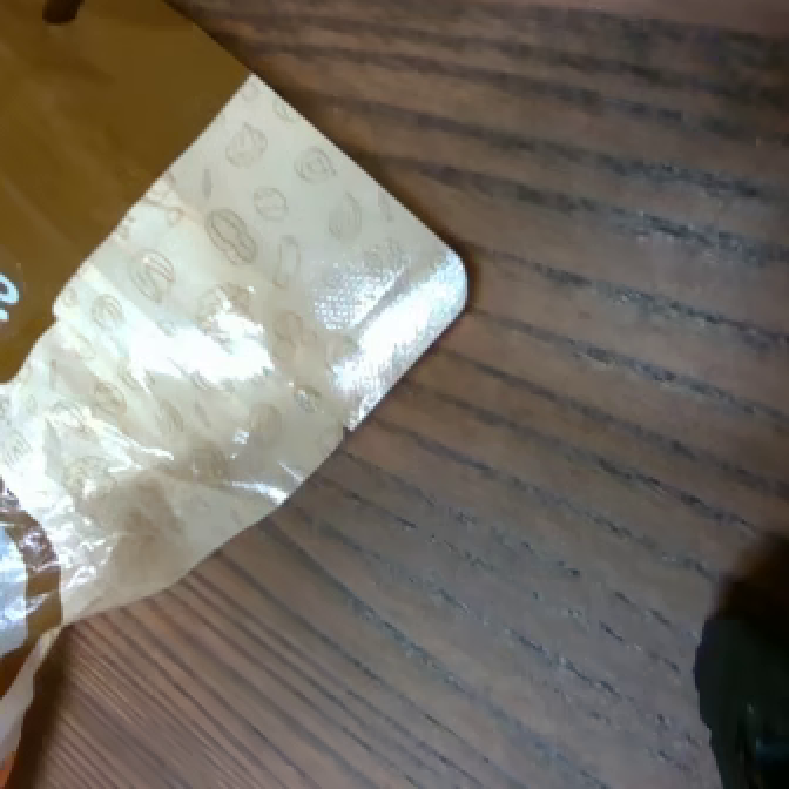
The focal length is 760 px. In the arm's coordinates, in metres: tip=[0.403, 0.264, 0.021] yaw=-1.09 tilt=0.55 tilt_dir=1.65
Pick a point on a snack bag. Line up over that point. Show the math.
Snack bag: at (73, 294)
Spot straight below the gripper: (422, 555)
Offset right in the picture ≈ -0.048 m
Offset up in the picture ≈ 0.040 m
Picture right, in the arm's axes = (cos(yaw), sin(yaw)) = (cos(-1.09), sin(-1.09)) = (0.462, -0.887)
Picture up, in the arm's axes = (-sin(yaw), cos(yaw)) = (0.887, 0.462)
Move = offset right × picture right + offset up × picture up = -0.048 × (0.462, -0.887) + 0.040 × (0.887, 0.462) = (0.013, 0.061) m
New position = tip + move = (0.403, 0.264) + (0.013, 0.061) = (0.416, 0.325) m
Length of the move = √(0.013² + 0.061²) = 0.062 m
Lined up before the move (within 0.02 m)? 0.062 ≥ 0.02, so no
